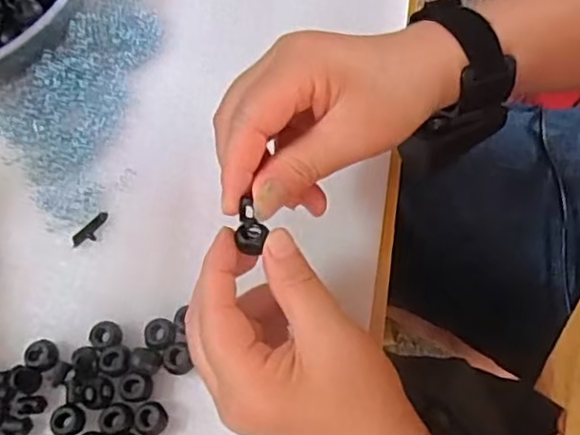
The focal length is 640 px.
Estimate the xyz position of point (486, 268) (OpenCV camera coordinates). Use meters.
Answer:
(0.147, 0.038, 0.468)

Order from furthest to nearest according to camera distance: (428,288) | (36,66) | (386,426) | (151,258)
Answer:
(428,288) → (36,66) → (151,258) → (386,426)

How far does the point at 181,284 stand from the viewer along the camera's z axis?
1.283 feet

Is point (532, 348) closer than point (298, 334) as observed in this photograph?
No

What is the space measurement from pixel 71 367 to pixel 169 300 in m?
0.064

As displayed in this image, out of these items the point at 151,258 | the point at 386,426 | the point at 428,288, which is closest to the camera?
the point at 386,426

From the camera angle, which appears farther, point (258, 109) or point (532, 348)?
point (532, 348)

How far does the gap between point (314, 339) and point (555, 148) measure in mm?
264

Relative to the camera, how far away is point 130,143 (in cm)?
42.9

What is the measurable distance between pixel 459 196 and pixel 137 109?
230 millimetres

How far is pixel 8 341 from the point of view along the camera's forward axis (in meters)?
0.389

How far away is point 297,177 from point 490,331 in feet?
0.864

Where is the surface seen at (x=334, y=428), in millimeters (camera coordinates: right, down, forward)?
(21, 97, 293)

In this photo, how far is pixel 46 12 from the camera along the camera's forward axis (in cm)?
42.5

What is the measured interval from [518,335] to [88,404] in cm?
30.8

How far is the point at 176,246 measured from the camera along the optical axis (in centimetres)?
40.1

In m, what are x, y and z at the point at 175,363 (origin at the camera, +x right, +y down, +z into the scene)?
(-0.063, 0.082, 0.364)

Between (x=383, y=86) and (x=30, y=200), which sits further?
(x=30, y=200)

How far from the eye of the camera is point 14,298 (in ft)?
1.311

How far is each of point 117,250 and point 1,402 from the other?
104mm

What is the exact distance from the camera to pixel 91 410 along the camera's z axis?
0.362m

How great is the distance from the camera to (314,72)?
0.302 m

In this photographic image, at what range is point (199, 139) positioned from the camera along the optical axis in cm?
42.7
